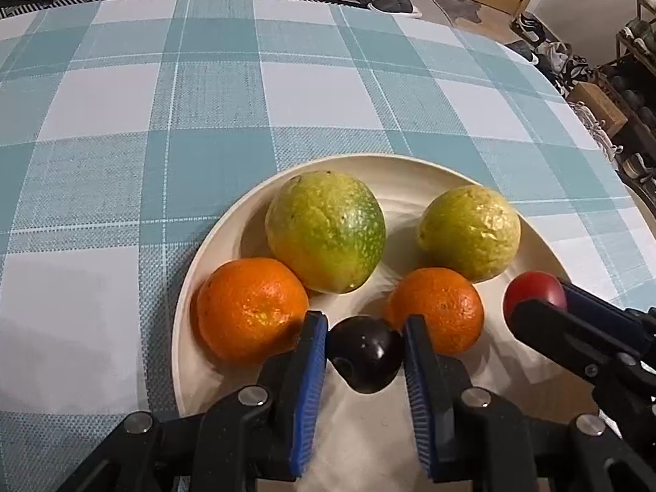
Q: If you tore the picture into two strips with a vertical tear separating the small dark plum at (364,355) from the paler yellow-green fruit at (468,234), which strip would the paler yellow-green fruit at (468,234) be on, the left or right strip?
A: right
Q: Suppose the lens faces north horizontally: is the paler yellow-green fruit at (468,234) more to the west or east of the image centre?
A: east
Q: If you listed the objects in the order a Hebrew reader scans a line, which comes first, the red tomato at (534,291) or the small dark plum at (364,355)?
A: the red tomato
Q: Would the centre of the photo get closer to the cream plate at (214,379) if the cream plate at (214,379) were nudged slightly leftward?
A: no
